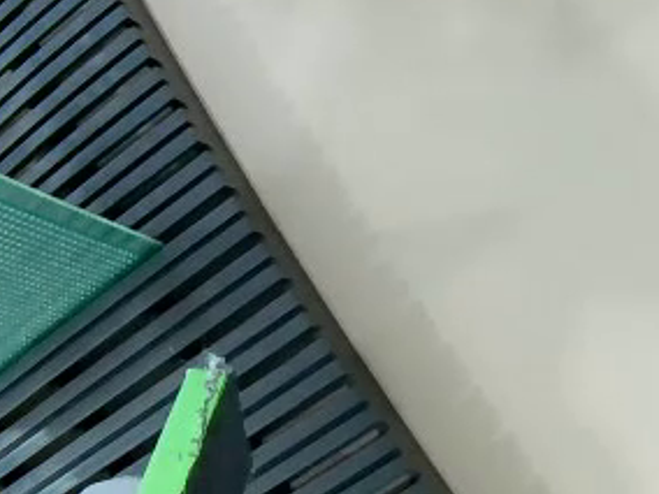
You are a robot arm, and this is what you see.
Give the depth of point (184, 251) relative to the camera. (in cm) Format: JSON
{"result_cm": 24.9}
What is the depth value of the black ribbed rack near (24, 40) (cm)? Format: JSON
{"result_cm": 26.7}
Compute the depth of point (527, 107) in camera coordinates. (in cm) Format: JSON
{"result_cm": 24.2}
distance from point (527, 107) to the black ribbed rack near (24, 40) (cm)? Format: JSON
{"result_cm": 16.7}
